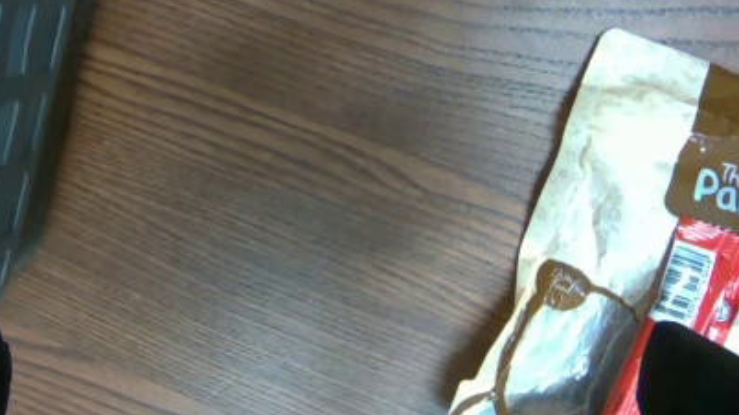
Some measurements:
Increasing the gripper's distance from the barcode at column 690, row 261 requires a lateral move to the left.
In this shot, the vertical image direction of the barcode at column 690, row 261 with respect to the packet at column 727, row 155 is down.
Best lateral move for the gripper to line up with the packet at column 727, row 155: right.
